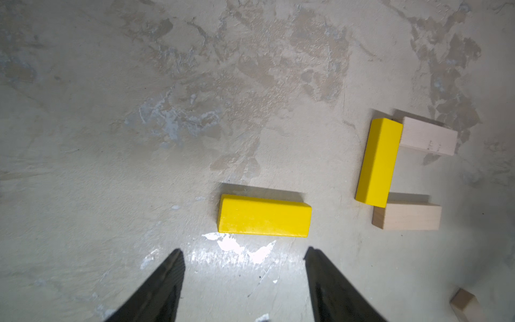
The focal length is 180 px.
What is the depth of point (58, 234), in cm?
14.5
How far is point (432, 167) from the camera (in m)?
0.240
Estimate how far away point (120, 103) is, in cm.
15.0
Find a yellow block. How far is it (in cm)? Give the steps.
Location: (254, 216)
Edges: (219, 213), (310, 222)
Span in the image = √((310 − 219)² + (222 − 213)²) = 91 px
Actual span ≈ 9.1 cm
Depth = focal length × actual span / span in the image = 180 × 9.1 / 91 = 18.0 cm
